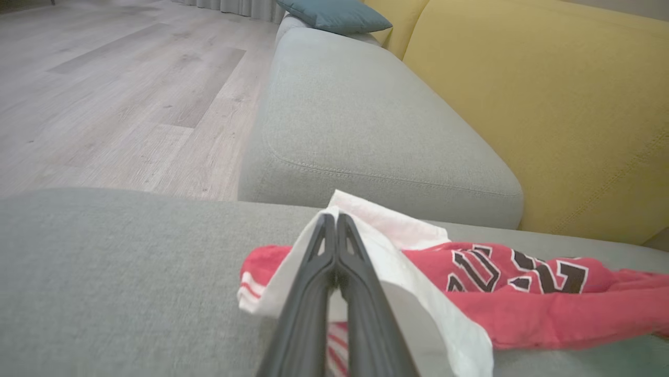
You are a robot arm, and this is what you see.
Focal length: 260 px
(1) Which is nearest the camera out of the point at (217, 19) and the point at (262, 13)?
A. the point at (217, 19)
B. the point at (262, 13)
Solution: A. the point at (217, 19)
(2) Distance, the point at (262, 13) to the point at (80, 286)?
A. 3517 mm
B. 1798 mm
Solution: A. 3517 mm
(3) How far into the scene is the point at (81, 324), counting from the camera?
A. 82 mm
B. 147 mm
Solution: B. 147 mm
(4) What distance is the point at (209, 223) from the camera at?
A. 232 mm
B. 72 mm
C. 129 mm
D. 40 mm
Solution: A. 232 mm
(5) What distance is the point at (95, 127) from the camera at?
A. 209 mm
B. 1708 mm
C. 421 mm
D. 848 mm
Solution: D. 848 mm
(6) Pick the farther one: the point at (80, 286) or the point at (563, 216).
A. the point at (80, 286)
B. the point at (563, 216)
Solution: B. the point at (563, 216)
